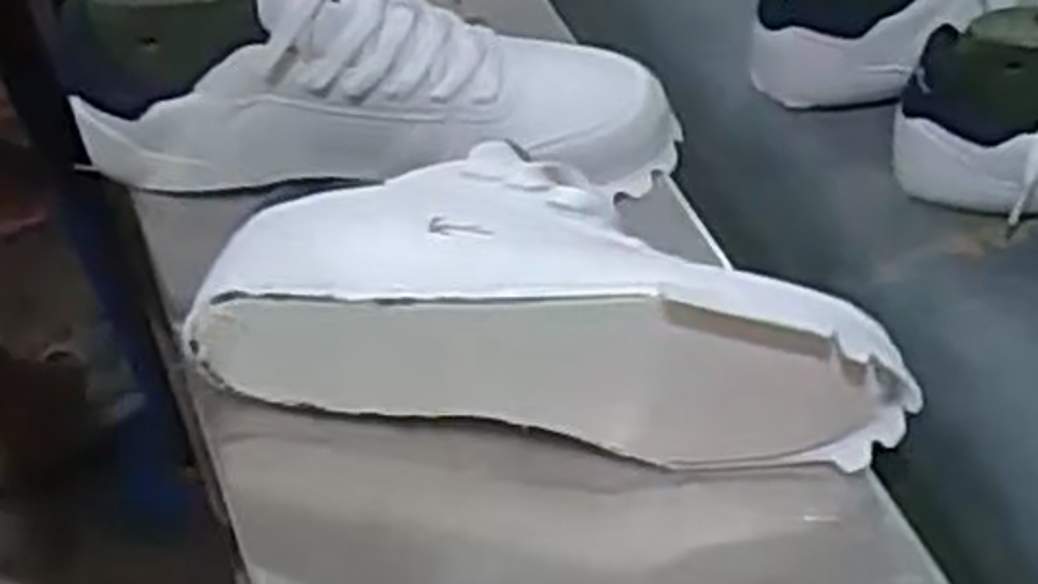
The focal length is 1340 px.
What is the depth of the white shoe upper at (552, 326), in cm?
54.3
